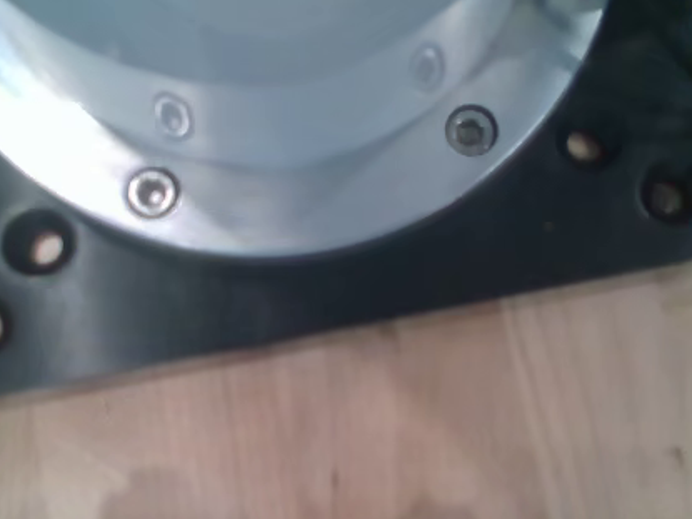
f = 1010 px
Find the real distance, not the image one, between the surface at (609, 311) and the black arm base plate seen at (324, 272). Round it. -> 2 inches.
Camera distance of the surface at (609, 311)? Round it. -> 7 inches.
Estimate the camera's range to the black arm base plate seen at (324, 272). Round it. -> 7 inches.
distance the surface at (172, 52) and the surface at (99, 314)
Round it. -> 3 inches.
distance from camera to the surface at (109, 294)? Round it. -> 7 inches.
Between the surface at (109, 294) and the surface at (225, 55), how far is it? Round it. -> 3 inches.
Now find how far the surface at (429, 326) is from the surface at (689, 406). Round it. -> 2 inches.
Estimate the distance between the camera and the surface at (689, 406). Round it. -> 7 inches.
